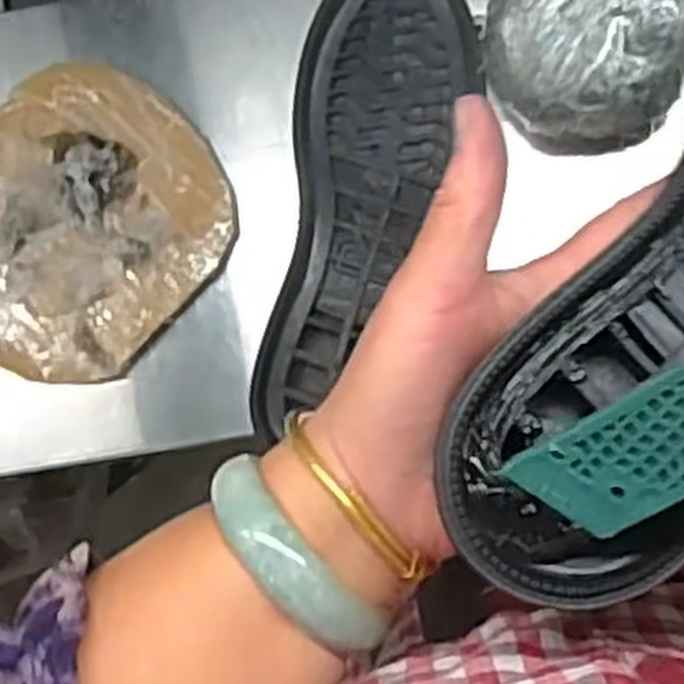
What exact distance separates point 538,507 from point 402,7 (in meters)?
0.338

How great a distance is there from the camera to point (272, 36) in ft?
1.852

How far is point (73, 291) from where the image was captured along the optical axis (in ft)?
1.804

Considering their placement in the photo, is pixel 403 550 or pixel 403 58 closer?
pixel 403 550

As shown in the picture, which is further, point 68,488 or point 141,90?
point 68,488

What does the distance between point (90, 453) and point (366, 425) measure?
304mm

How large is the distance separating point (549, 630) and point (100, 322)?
0.317 m

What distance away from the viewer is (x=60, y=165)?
553mm

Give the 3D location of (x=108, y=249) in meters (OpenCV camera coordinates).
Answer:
(-0.118, -0.048, 0.549)

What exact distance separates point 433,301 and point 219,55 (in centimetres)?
33.4

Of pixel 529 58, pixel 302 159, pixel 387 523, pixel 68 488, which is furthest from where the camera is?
pixel 68 488

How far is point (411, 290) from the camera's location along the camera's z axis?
0.287m

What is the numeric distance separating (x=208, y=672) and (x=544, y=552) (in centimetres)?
10.4

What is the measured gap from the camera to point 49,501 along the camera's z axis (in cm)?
95.0

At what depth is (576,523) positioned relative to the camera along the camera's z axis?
0.258 metres

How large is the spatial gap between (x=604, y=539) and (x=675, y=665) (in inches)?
1.88

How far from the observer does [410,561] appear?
1.000 feet

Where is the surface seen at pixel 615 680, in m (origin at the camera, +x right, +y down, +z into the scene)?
(0.070, 0.087, 0.266)

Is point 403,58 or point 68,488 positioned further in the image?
point 68,488

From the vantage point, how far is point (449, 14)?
518mm

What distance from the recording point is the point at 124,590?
30.8 cm

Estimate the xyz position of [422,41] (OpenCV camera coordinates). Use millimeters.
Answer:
(41, -151, 525)

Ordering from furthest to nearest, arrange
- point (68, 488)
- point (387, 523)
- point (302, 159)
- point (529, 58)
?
point (68, 488)
point (302, 159)
point (529, 58)
point (387, 523)
